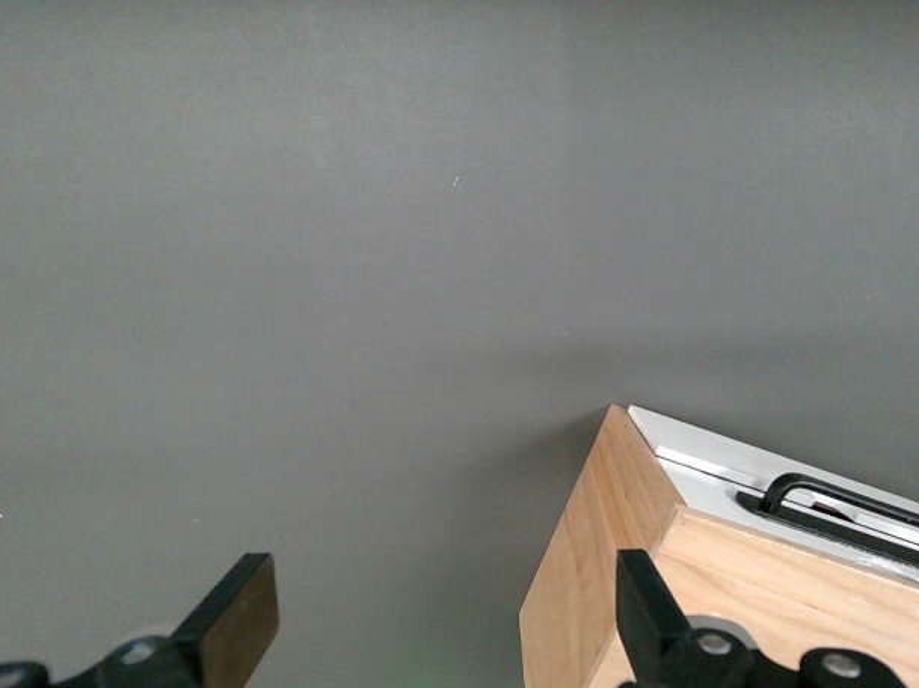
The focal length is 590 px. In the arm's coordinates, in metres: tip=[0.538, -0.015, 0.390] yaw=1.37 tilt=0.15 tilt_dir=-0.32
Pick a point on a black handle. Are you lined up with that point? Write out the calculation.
Black handle: pixel (792, 482)
Where the gripper would land: (480, 334)
Error right in the image ≈ 0.225 m
Error up in the image ≈ -0.081 m
Image right, in the arm's axes = (cos(yaw), sin(yaw)) = (cos(1.37), sin(1.37)) = (0.199, 0.980)
Image up, in the arm's axes = (-sin(yaw), cos(yaw)) = (-0.980, 0.199)
Move = error right × image right + error up × image up = 0.225 × (0.199, 0.980) + (-0.081) × (-0.980, 0.199) = (0.124, 0.204) m
Goal = tip + move = (0.538, -0.015) + (0.124, 0.204) = (0.662, 0.189) m
Length of the move = √(0.124² + 0.204²) = 0.239 m
Lined up (within 0.02 m)? 0.239 ≥ 0.02, so no
